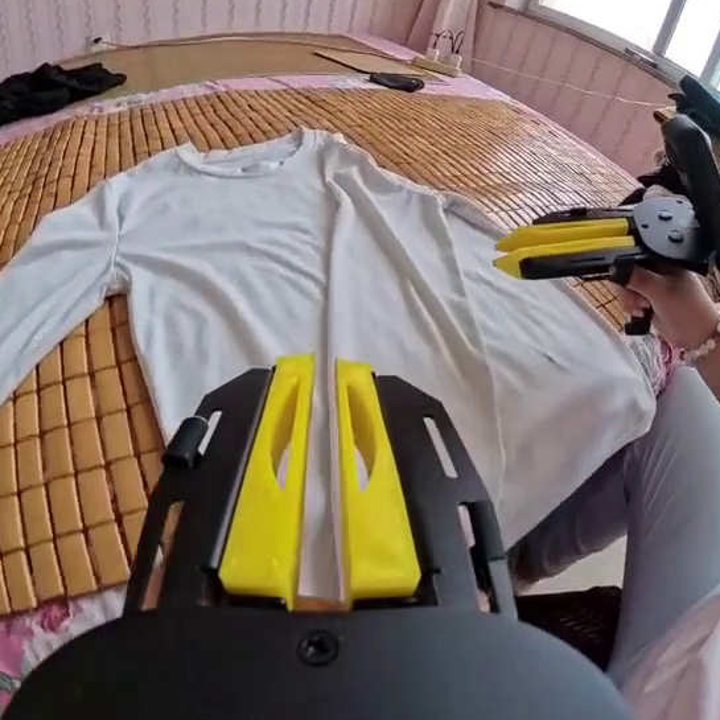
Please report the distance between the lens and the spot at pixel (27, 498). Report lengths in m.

0.198 m.

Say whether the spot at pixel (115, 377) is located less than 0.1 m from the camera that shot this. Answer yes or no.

No.

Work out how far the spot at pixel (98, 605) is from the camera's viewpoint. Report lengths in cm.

17.8 cm.

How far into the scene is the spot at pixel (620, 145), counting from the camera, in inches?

54.6 in.

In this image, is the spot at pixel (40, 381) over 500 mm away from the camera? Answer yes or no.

No.

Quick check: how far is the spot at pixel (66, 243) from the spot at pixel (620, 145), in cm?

213.4 cm.

